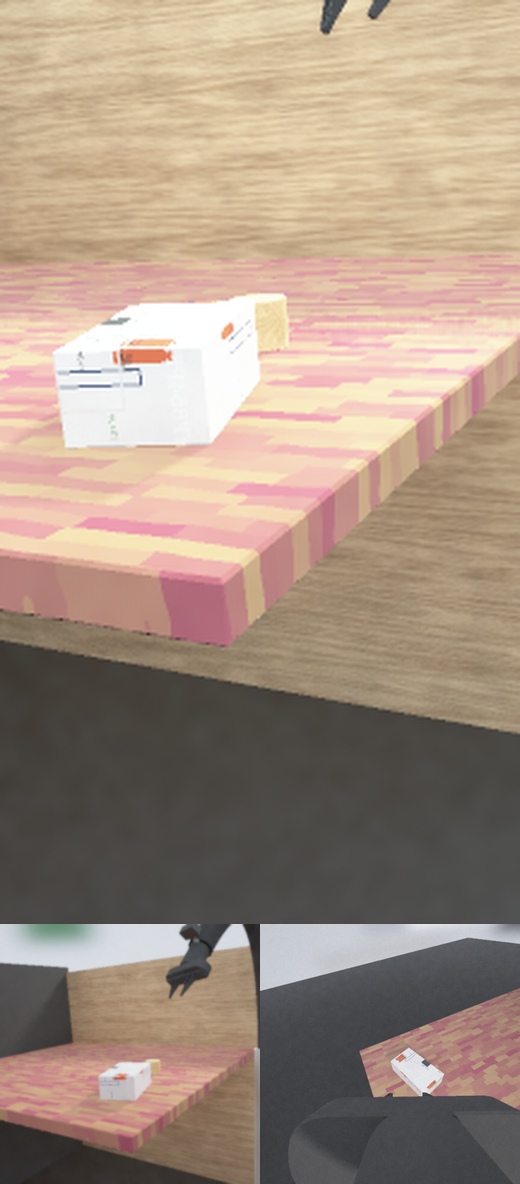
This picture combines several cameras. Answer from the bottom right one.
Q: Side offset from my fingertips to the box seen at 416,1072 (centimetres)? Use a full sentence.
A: Compared with the fingertips, the box seen at 416,1072 sits off to the side by 4.2 cm right.
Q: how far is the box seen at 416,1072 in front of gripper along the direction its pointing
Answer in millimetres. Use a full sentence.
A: Measured along the approach axis, the fingertips are short of the box seen at 416,1072 by 205 mm.
